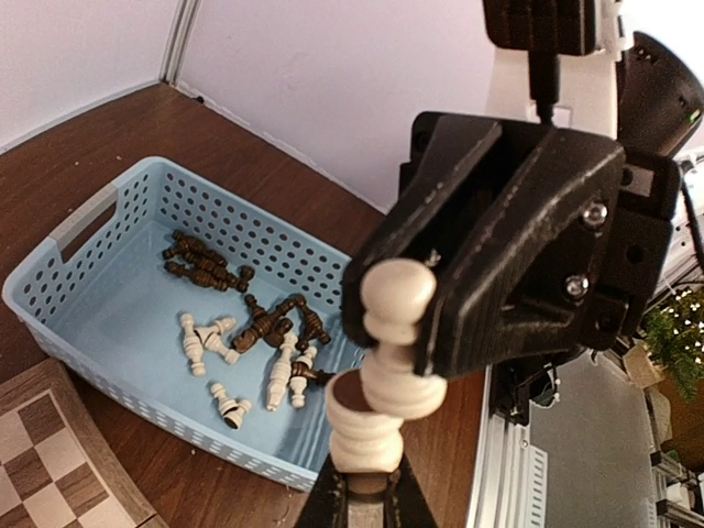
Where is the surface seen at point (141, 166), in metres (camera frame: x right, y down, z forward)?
(-0.211, -0.103, 0.301)

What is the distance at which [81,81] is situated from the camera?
0.399 metres

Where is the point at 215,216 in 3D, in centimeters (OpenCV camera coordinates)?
(-14.8, -5.9, 35.1)

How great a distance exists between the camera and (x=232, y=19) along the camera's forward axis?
51.4 cm

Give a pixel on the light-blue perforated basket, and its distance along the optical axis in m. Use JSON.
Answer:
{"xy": [78, 226], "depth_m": 0.237}

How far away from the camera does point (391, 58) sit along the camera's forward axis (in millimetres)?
499

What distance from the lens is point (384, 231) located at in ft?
0.217

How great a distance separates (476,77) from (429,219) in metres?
0.522

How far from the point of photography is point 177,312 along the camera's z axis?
12.61 inches

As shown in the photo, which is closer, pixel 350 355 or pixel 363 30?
pixel 350 355

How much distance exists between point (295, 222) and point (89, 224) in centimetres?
26.8

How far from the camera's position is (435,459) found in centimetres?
35.6

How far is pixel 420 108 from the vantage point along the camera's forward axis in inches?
20.96

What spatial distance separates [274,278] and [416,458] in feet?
0.790

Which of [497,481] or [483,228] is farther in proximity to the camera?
[497,481]

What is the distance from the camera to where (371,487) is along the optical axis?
0.255ft

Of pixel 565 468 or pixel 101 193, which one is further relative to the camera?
pixel 565 468

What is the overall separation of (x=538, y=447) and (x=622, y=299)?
1.410 ft
